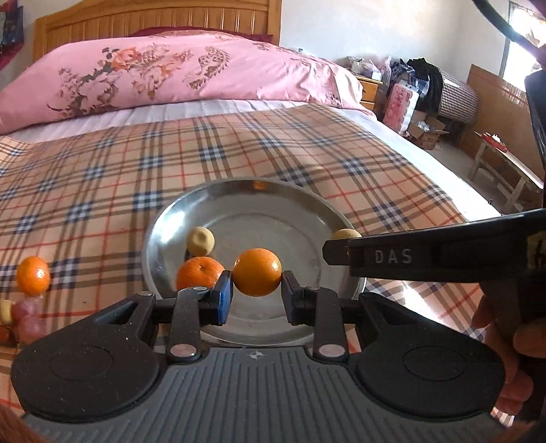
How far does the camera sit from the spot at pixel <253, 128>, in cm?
That's 47 centimetres.
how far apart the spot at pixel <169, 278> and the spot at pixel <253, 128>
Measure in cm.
Close to 35 centimetres.
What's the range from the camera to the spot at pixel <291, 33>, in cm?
The spot at pixel <291, 33> sits about 167 centimetres away.
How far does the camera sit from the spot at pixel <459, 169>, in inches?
Approximately 74 inches.
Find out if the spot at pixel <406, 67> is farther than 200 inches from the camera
No.
